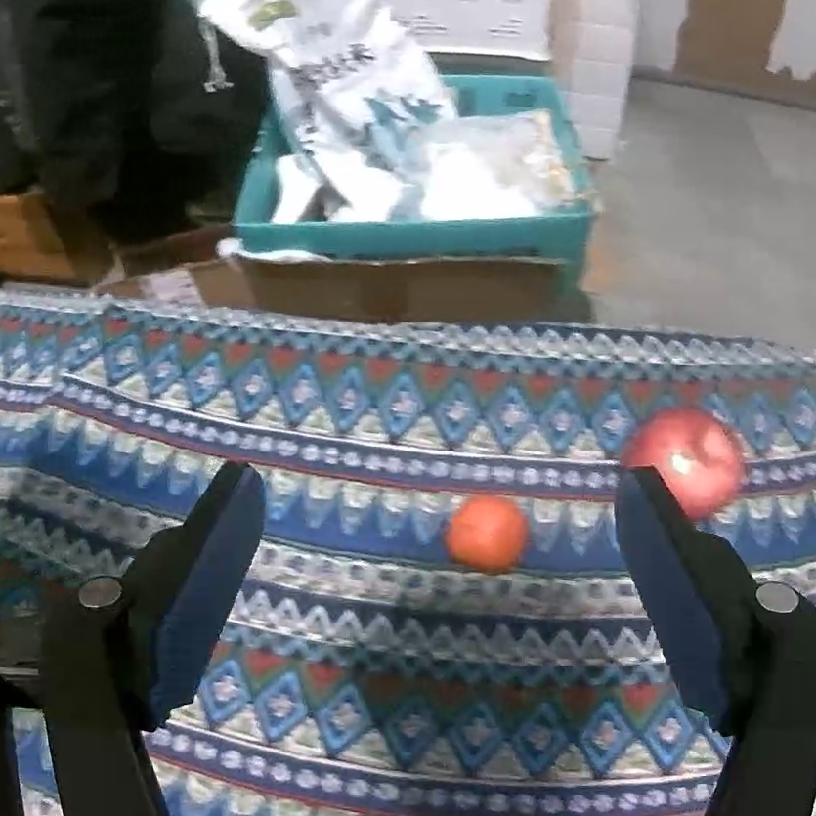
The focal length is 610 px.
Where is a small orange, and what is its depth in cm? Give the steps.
Pixel: (486, 534)
Edge pixels: (449, 523), (527, 544)
Span in the image = sqrt((527 - 449)^2 + (544 - 523)^2) = 81 px
Physical span ≈ 4.5 cm
Depth = focal length * physical span / span in the image = 610 * 4.5 / 81 = 33.9 cm
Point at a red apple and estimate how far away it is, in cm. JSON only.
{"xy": [686, 461], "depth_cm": 31.3}
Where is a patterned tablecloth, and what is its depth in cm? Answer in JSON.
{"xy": [425, 704], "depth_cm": 28.5}
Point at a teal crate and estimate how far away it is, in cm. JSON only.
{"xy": [413, 235], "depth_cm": 56.2}
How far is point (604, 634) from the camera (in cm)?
30.9
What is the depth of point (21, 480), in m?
0.34
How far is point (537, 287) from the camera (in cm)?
62.4
